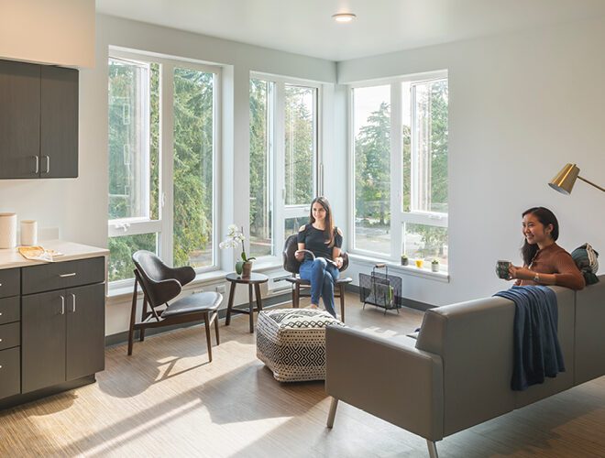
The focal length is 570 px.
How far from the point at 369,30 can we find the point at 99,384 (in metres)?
3.48

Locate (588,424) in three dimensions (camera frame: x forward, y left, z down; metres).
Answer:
(3.20, -1.62, 1.10)

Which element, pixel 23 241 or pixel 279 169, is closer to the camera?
pixel 23 241

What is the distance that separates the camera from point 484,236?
16.8 feet

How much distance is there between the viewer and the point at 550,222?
11.4 ft

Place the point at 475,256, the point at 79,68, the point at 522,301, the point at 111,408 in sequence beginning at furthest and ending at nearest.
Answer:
1. the point at 475,256
2. the point at 79,68
3. the point at 111,408
4. the point at 522,301

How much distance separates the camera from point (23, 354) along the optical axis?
11.1ft

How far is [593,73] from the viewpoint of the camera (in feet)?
14.2

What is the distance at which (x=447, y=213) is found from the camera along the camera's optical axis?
5500 millimetres

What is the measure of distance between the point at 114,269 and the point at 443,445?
9.85 ft

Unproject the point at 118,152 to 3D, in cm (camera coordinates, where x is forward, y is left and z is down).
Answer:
(469, 152, -63)

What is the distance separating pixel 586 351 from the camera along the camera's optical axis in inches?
130

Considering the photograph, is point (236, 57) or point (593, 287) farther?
point (236, 57)

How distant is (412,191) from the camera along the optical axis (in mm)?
5859

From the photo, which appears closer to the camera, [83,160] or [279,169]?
[83,160]

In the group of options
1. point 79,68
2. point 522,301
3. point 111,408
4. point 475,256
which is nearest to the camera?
point 522,301

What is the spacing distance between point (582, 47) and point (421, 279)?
2.52 m

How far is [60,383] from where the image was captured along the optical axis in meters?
3.58

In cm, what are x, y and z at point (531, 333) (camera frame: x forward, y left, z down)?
(288, -116, 53)

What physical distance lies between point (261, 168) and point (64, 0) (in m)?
2.67

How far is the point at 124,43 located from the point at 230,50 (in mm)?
1089

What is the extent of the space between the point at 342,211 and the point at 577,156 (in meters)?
2.71

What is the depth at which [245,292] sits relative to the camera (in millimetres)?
5531
